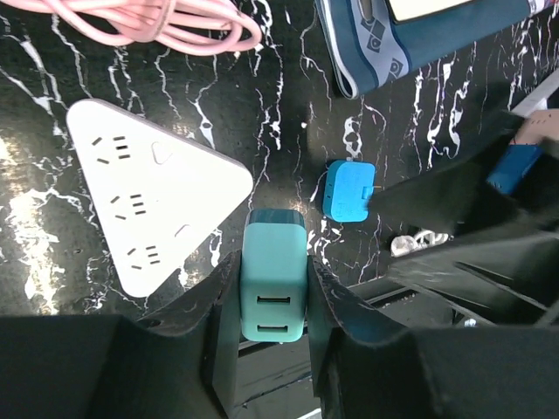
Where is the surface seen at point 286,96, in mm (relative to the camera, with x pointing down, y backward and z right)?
(-109, -319, 6)

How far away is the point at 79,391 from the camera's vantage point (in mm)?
39

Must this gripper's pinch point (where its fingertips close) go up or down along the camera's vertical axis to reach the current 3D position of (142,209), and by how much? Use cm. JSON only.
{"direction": "up", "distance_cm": 2.2}

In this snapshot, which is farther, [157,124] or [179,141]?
[157,124]

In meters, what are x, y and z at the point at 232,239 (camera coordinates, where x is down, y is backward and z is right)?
(0.026, -0.330, -0.046)

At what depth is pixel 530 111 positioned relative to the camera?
18.37 inches

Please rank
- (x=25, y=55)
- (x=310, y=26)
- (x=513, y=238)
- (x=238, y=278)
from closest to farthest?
(x=238, y=278) → (x=513, y=238) → (x=25, y=55) → (x=310, y=26)

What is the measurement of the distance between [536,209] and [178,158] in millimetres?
241

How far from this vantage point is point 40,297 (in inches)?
10.36

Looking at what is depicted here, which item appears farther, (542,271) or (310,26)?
(310,26)

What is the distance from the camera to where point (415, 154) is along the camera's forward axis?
41.8cm

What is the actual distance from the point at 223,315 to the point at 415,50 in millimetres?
371

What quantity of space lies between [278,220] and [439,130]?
1.190 feet

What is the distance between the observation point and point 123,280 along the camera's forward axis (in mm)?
260

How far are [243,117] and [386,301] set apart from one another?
24.9 centimetres

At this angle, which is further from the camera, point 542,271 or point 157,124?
point 157,124

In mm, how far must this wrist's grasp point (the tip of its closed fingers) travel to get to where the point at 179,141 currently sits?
142

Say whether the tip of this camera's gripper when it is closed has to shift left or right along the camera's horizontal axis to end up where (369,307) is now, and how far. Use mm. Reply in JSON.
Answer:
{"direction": "right", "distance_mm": 24}

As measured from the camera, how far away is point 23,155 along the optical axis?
236 mm

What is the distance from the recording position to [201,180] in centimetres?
26.0

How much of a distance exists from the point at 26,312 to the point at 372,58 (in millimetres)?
380

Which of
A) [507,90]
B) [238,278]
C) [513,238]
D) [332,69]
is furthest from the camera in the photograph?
[507,90]

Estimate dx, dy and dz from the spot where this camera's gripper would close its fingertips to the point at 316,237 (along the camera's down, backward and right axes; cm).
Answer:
(0.9, -22.8, 4.2)

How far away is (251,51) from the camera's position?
29.3 centimetres

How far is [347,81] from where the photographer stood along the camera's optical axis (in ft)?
1.096

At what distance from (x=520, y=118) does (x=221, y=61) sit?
0.229 m

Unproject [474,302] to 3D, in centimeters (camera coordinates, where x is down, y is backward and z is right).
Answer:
(5.0, -18.8, 10.8)
